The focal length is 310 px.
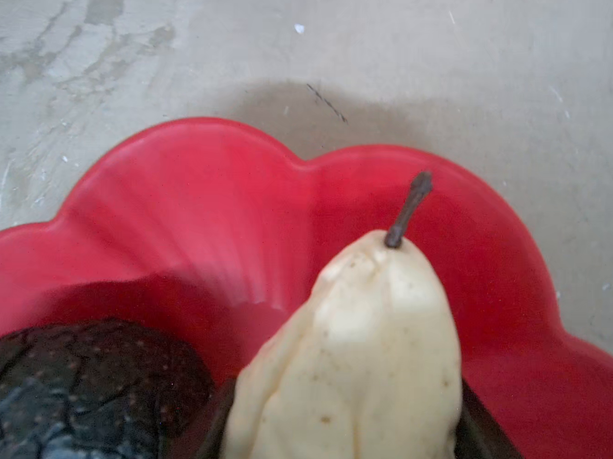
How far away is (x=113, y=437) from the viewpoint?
0.096 m

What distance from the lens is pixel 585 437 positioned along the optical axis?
8.3 centimetres

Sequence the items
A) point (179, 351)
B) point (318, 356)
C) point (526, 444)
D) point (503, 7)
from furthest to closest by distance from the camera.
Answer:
point (503, 7)
point (179, 351)
point (526, 444)
point (318, 356)

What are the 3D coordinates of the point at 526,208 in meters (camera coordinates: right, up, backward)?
(0.101, 0.009, -0.133)

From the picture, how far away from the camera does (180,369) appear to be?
11.7 centimetres

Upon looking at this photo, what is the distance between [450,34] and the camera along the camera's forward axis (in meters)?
0.155

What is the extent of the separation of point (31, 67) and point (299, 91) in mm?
164

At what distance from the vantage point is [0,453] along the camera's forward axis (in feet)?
0.313

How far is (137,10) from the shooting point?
0.634 feet

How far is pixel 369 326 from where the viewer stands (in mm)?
75

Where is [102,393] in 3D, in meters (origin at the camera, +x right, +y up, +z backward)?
(-0.059, -0.045, -0.099)

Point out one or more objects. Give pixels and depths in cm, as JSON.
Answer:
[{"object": "pear", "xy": [348, 350], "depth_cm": 7.4}]

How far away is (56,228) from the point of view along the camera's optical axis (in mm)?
117

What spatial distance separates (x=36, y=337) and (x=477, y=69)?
0.686ft

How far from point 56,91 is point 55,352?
15.5cm

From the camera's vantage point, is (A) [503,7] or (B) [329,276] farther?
(A) [503,7]

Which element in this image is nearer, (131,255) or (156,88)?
(131,255)

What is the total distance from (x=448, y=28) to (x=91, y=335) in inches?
7.98
